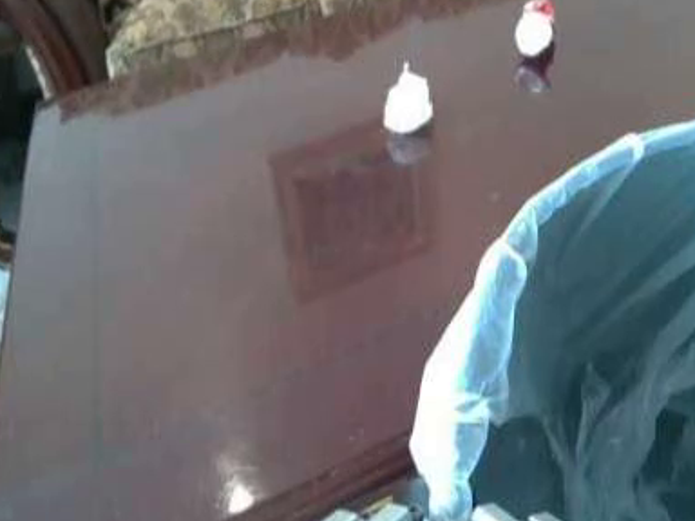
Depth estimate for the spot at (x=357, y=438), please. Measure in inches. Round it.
Depth: 22 in.
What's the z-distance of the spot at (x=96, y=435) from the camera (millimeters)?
Looks like 588 mm.
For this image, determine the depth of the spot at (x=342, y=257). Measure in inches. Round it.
28 in, roughly.
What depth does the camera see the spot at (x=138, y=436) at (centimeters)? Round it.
58 cm, roughly.
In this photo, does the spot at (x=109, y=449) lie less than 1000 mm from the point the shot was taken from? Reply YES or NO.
YES
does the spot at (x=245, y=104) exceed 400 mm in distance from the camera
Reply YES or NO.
YES
